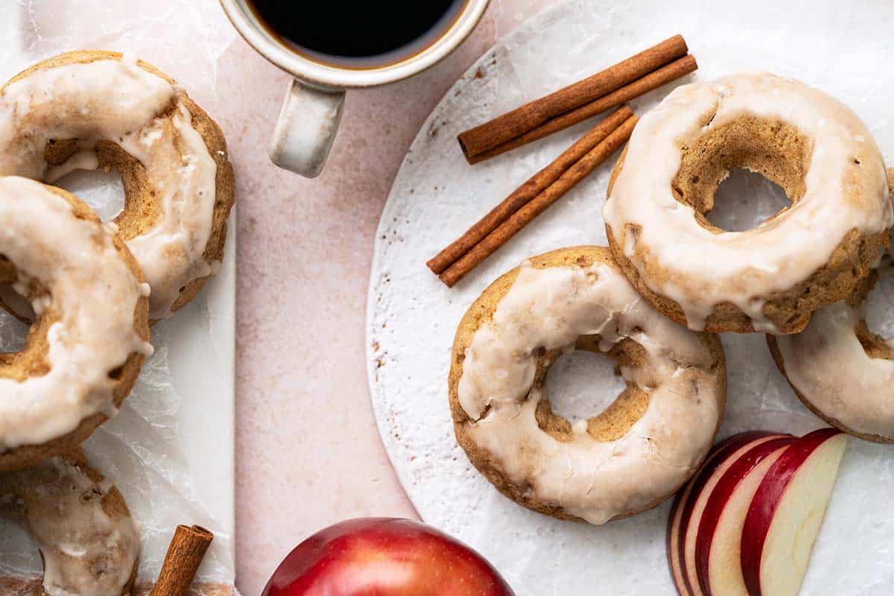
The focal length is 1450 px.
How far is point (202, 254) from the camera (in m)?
0.438
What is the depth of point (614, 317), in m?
0.434
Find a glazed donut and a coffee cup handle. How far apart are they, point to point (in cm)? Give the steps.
Glazed donut: at (607, 439), depth ≈ 44.2 cm
Coffee cup handle: at (305, 129), depth ≈ 40.5 cm
Difference across the image ≈ 12.6 cm
Depth difference = 44.2 - 40.5 = 3.7 cm
Total distance = √(difference across the image² + depth difference²) = √(12.6² + 3.7²) = 13.1 cm
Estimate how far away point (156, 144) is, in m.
0.431
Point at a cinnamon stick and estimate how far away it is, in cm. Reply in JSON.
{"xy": [596, 106], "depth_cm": 45.2}
